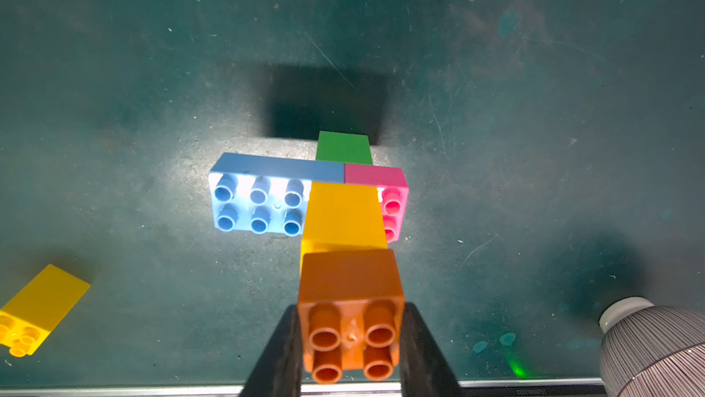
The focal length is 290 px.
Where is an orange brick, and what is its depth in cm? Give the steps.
Pixel: (352, 301)
Endpoints: (300, 319), (402, 312)
Apparent size = √((402 - 300)² + (319 - 312)²) = 102 px
Physical size ≈ 3.0 cm
Depth = focal length · physical size / apparent size = 290 · 3.0 / 102 = 8.5 cm
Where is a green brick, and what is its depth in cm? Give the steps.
Pixel: (341, 147)
Endpoints: (317, 145), (370, 150)
Apparent size = √((370 - 317)² + (150 - 145)²) = 53 px
Physical size ≈ 3.1 cm
Depth = focal length · physical size / apparent size = 290 · 3.1 / 53 = 17.0 cm
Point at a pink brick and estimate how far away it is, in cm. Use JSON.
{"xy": [387, 178], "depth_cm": 14.3}
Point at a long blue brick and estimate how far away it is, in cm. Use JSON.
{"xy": [260, 187], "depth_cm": 13.7}
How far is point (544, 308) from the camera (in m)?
0.27
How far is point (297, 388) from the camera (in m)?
0.09
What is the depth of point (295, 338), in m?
0.08
